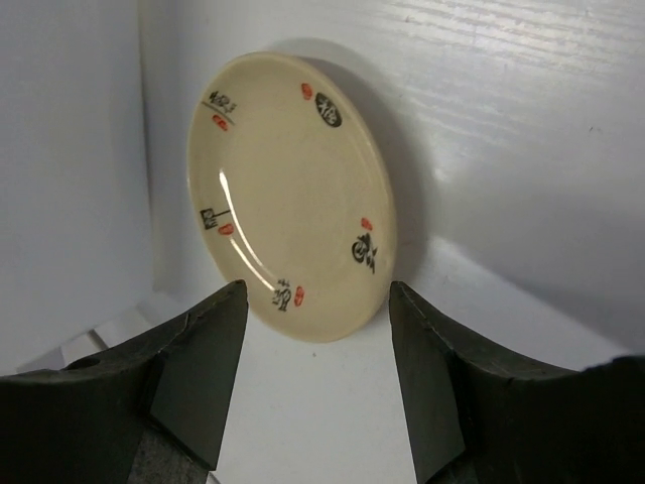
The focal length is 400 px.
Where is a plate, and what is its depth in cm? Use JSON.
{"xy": [293, 193], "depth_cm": 21.1}
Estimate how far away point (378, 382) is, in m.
0.219
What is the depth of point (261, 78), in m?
0.193
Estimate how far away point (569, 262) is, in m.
0.138
